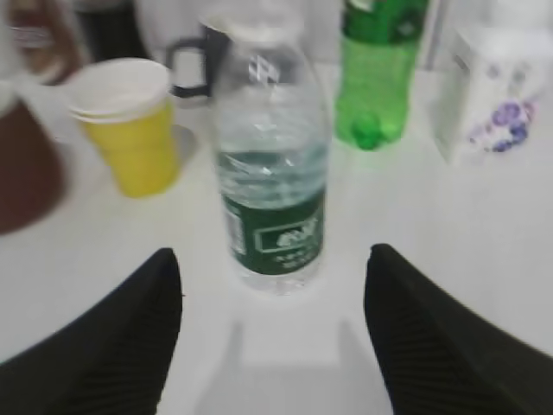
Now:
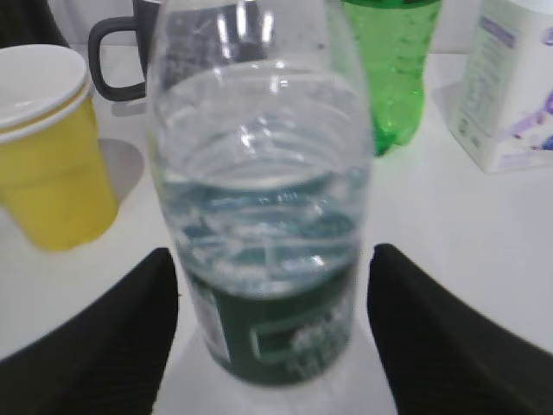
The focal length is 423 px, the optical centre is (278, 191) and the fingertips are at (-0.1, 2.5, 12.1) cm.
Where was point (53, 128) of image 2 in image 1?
[145, 116]
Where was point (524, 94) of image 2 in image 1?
[476, 110]
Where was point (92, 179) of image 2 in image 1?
[164, 150]
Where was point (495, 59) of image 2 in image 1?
[458, 84]
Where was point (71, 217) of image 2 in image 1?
[148, 175]
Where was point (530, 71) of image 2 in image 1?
[478, 94]
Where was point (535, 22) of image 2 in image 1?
[481, 60]
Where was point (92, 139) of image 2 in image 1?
[167, 124]
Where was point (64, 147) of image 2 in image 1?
[150, 128]
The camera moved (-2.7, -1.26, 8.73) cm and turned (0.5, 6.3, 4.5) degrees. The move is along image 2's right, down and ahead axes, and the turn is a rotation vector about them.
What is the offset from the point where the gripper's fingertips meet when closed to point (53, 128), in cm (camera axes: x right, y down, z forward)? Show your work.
In image 1: (145, 116)
Lens distortion: small
Corrected for the turn = (145, 116) rotated by (-0.5, -6.3, -4.5) degrees = (86, 130)
Parallax in x = 86 − 53 = 33 px
Pixels from centre = 86 − 278 = -192 px
Depth = (focal length × move right − pixels from centre × move ahead) ÷ parallax = (423 × (-2.7) − (-192) × 8.73) ÷ 33 = (-1142.1 − (-1676.16)) ÷ 33 = 534.06 ÷ 33 = 16.2 cm
Right of the camera = (x − centre x) × depth ÷ focal length = (53 − 278) × 16.2 ÷ 423 = -8.6 cm
Down from the camera = (y − centre y) × depth ÷ focal length = (128 − 191) × 16.2 ÷ 423 = -2.4 cm
From the fingertips = (right, down, depth) − fingertips = (-8.6, -2.4, 16.2) − (-0.1, 2.5, 12.1) = (-8.5, -4.9, 4.1) cm
If I closed now, would that point be between the fingertips? no
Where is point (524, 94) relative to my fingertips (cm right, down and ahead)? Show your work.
In image 1: (476, 110)
Lens distortion: small
Corrected for the turn = (476, 110) rotated by (-0.5, -6.3, -4.5) degrees = (415, 104)
Parallax in x = 415 − 524 = -109 px
Pixels from centre = 415 − 278 = 137 px
Depth = (focal length × move right − pixels from centre × move ahead) ÷ parallax = (423 × (-2.7) − 137 × 8.73) ÷ (-109) = (-1142.1 − 1196.01) ÷ (-109) = -2338.11 ÷ (-109) = 21.5 cm
Right of the camera = (x − centre x) × depth ÷ focal length = (524 − 278) × 21.5 ÷ 423 = 12.5 cm
Down from the camera = (y − centre y) × depth ÷ focal length = (94 − 191) × 21.5 ÷ 423 = -4.9 cm
From the fingertips = (right, down, depth) − fingertips = (12.5, -4.9, 21.5) − (-0.1, 2.5, 12.1) = (12.6, -7.4, 9.4) cm
If I closed now, would that point be between the fingertips? no
